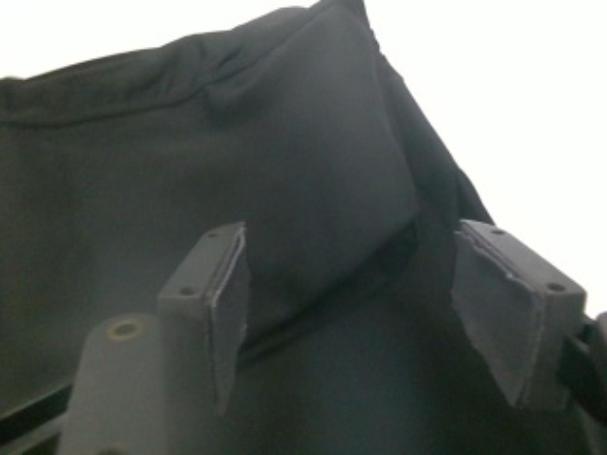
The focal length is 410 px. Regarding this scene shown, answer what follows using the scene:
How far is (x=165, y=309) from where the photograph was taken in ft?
0.22

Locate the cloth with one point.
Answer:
(198, 171)

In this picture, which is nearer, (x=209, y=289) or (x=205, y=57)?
(x=209, y=289)

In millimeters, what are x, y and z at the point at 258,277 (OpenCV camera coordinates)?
(-19, 22, 178)

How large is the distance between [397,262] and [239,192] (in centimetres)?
8.3

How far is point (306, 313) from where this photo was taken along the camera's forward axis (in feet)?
0.56

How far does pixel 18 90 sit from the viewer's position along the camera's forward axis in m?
0.25

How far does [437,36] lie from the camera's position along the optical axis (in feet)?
0.72

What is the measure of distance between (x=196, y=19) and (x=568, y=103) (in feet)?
0.71

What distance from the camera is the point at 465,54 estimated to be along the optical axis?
211mm

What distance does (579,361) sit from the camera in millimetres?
67

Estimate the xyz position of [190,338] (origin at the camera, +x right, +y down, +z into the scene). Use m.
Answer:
(-0.018, 0.018, 0.066)

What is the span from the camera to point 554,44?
0.20 m

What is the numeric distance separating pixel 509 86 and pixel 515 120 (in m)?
0.02

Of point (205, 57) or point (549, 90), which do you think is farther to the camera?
point (205, 57)

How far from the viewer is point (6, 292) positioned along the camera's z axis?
19.7 centimetres

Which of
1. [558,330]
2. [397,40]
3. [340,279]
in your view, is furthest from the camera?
[397,40]

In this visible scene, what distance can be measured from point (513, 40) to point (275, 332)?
189mm
